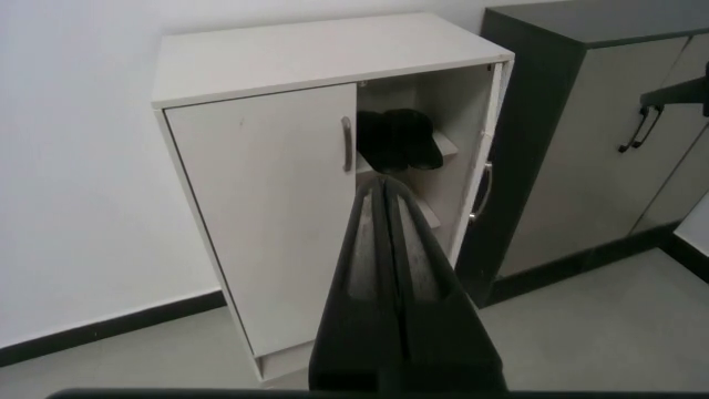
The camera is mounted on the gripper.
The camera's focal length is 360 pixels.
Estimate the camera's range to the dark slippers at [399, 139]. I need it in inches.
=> About 30.3 in
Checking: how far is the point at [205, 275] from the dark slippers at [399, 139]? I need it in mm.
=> About 685 mm
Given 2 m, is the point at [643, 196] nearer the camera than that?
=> Yes
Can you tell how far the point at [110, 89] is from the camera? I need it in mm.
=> About 678 mm
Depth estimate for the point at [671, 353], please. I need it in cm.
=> About 111.7 cm
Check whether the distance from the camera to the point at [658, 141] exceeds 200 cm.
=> No
